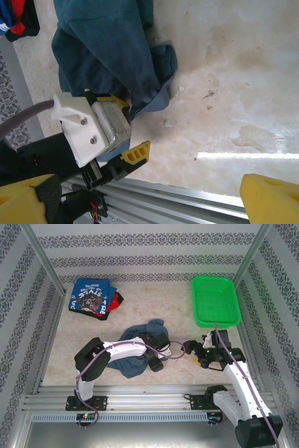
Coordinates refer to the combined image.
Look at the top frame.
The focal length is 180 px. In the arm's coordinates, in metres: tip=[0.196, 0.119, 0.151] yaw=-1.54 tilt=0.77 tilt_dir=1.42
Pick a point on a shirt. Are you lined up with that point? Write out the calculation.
Shirt: at (107, 47)
Going straight down, the gripper lands at: (244, 116)
Gap right in the picture ~ -0.161 m
Gap up in the picture ~ 0.070 m
Picture right, in the arm's axes = (cos(yaw), sin(yaw)) = (cos(-1.54), sin(-1.54)) = (0.031, -1.000)
Picture up, in the arm's axes = (-sin(yaw), cos(yaw)) = (1.000, 0.031)
Move = gap right * picture right + gap up * picture up = -0.161 * (0.031, -1.000) + 0.070 * (1.000, 0.031) = (0.065, 0.163) m
New position = tip + move = (0.196, 0.119) + (0.065, 0.163) = (0.261, 0.282) m
Length of the move = sqrt(0.065**2 + 0.163**2) = 0.175 m
Lined up (within 0.02 m)? 0.175 >= 0.02, so no
